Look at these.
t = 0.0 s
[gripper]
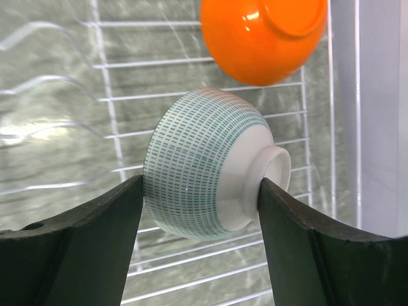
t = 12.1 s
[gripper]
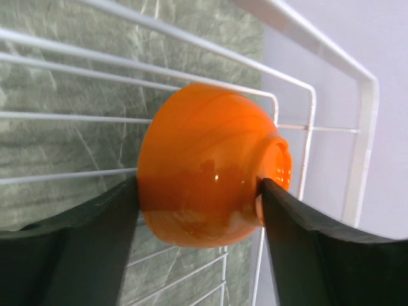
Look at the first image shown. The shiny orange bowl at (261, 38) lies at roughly 7.6 in from the camera.
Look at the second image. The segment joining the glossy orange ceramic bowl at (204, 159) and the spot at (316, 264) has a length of 2.9 in.
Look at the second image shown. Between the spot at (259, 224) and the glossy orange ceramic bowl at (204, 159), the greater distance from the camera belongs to the spot at (259, 224).
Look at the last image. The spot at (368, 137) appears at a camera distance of 6.5 in.
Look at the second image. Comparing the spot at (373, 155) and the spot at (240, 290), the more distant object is the spot at (240, 290).
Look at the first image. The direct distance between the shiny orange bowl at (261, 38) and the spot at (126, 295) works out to 11.1 in.
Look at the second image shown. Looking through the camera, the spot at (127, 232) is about 4.7 in away.
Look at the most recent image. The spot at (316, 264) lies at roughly 2.6 in from the camera.
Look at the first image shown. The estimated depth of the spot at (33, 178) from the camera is 8.9 in.
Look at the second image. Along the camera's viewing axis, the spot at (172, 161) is 5.1 in out.
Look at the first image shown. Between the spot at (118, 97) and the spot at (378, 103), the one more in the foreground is the spot at (118, 97).
